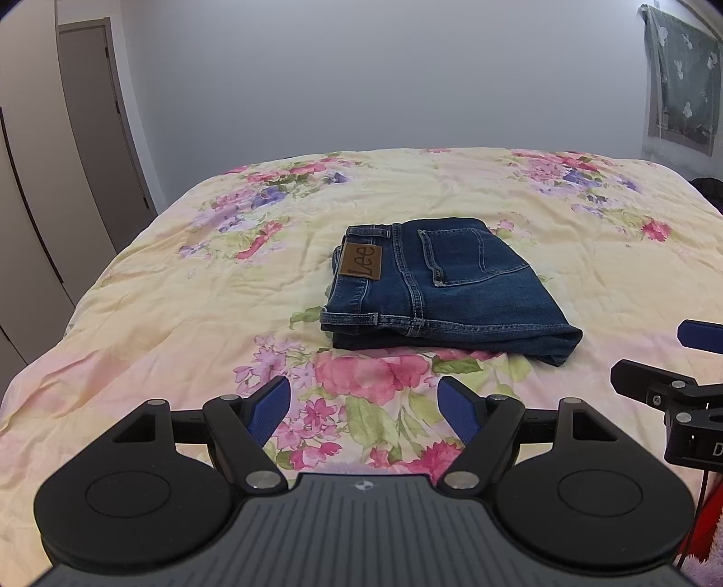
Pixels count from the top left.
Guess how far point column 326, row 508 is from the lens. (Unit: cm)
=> 5.4 centimetres
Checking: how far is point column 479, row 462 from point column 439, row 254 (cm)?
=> 39.9 centimetres
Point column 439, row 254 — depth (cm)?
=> 44.5 centimetres
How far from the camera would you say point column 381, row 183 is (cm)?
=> 74.5 centimetres
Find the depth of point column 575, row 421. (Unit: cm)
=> 8.0 centimetres
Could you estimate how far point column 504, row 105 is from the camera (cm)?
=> 165.0 centimetres
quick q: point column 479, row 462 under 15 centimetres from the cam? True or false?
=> true
